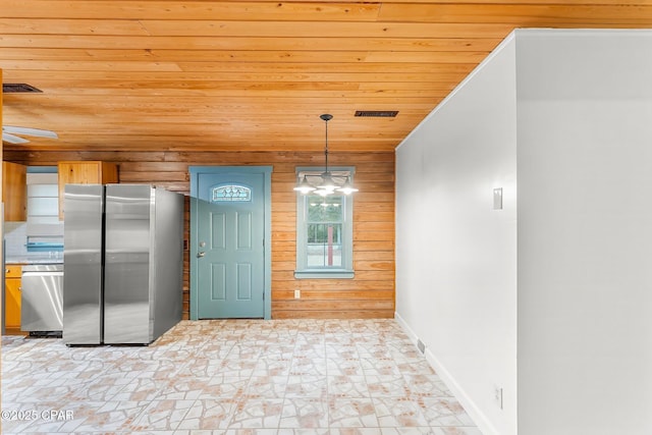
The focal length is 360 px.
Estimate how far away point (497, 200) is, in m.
2.125
